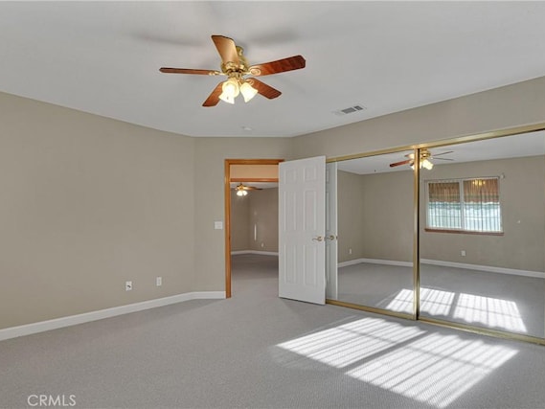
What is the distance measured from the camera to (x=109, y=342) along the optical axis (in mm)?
3206

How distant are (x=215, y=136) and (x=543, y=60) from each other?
4006 mm

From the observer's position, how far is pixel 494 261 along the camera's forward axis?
3614mm

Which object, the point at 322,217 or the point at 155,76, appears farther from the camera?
the point at 322,217

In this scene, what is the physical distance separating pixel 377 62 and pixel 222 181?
3.06 m

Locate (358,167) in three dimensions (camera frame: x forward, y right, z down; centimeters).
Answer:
(455, 124, -54)

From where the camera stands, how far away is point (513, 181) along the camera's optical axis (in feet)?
11.1

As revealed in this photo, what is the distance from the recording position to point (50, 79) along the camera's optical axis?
3.01 meters

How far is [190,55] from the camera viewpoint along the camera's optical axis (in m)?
2.57

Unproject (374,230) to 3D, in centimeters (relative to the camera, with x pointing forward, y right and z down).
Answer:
(447, 145, 37)

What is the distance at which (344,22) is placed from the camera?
2.17 m

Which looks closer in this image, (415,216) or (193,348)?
(193,348)

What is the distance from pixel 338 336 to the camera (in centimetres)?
336

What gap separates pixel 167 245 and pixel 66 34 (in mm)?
3103

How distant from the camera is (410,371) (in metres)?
2.61

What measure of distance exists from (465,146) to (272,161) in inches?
106

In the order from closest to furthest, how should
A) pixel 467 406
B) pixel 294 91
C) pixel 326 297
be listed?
pixel 467 406 < pixel 294 91 < pixel 326 297

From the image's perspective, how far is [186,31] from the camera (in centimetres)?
224

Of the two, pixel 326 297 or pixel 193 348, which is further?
pixel 326 297

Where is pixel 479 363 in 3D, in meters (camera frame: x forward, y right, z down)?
(2.75, 1.79, 1.38)

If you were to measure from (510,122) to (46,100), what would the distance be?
5.02 meters

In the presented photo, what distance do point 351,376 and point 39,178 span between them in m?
3.83

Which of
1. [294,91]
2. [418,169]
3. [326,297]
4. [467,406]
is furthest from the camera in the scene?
[326,297]
